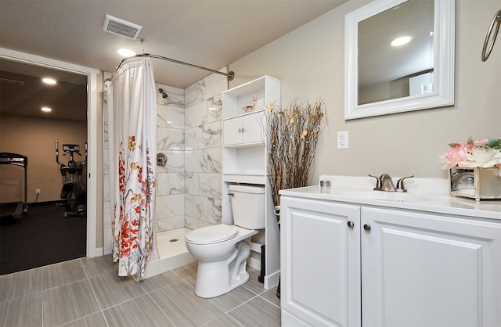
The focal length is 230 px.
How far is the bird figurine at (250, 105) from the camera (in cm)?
235.9
